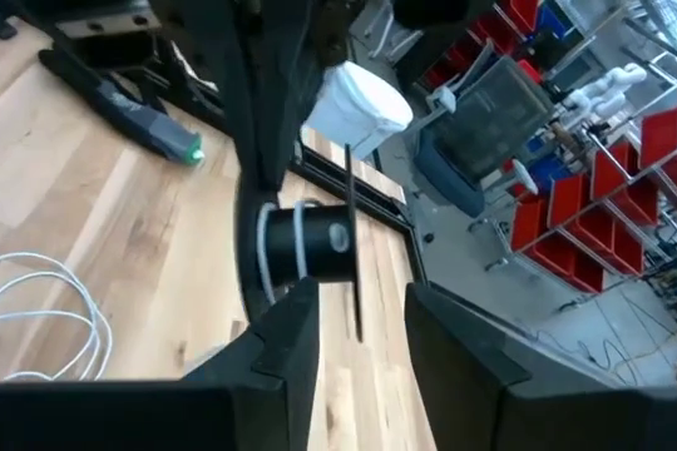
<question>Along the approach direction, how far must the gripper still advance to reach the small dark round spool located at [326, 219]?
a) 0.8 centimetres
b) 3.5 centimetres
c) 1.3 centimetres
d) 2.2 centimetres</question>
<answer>b)</answer>
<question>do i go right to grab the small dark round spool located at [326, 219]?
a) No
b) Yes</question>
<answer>a)</answer>
